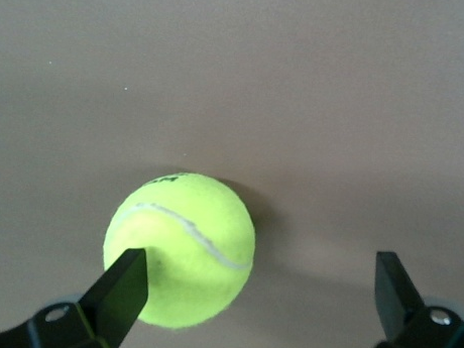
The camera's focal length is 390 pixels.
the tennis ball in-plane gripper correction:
2.9 centimetres left; 1.7 centimetres up
